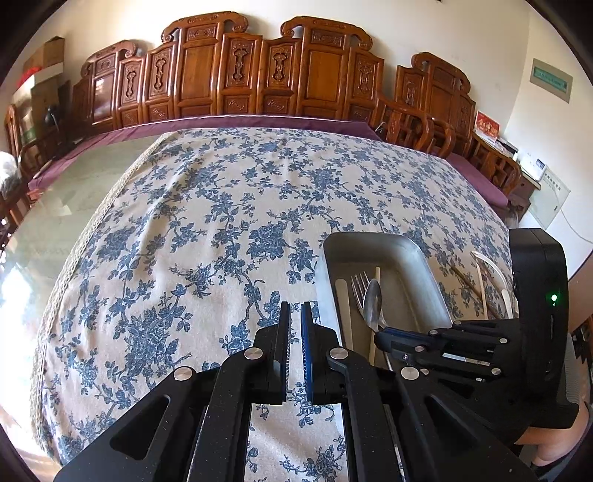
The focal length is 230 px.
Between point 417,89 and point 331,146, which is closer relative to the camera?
point 331,146

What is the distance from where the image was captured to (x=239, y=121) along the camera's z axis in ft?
3.15

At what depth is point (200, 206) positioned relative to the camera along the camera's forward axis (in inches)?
12.90

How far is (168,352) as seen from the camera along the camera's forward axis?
0.18m

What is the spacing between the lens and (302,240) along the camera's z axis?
302 mm

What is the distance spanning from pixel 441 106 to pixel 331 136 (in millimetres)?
1165

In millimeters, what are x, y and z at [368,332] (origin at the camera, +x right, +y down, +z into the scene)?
(76, 84, 221)

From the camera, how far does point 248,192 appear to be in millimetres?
359

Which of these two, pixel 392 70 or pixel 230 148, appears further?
pixel 392 70

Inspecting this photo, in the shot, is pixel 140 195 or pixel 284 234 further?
pixel 140 195

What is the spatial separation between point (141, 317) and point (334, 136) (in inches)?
25.32

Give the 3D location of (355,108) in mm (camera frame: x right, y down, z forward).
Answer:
(342, -828, 1093)

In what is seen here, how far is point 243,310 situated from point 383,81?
1473 mm

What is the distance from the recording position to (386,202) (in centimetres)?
39.0

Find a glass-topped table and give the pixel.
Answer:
(74, 193)

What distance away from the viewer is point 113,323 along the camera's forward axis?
18.4cm

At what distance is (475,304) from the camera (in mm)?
260

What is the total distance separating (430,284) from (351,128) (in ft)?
3.52
